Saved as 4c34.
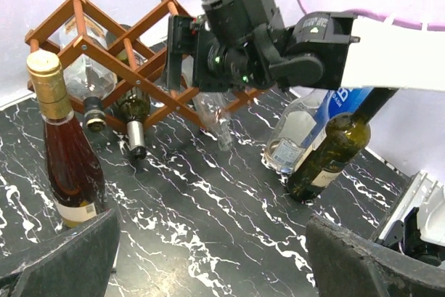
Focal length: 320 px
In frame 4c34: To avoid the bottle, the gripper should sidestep left.
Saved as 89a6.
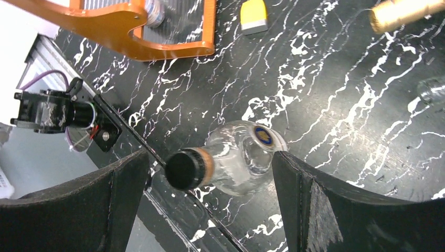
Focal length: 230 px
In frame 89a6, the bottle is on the right.
